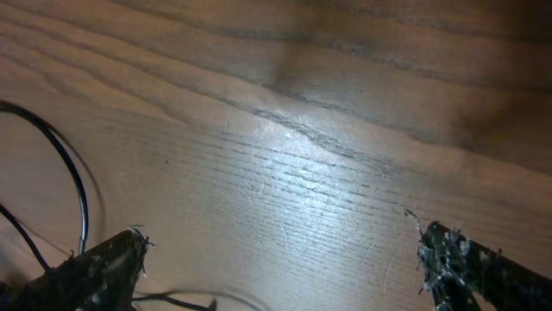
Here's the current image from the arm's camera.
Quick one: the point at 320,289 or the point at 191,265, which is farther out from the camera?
the point at 191,265
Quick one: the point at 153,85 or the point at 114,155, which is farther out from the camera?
the point at 114,155
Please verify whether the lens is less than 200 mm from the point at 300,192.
yes
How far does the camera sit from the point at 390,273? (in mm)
about 157 mm
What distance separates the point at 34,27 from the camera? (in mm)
about 164 mm
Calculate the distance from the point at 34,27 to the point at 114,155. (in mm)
about 87 mm
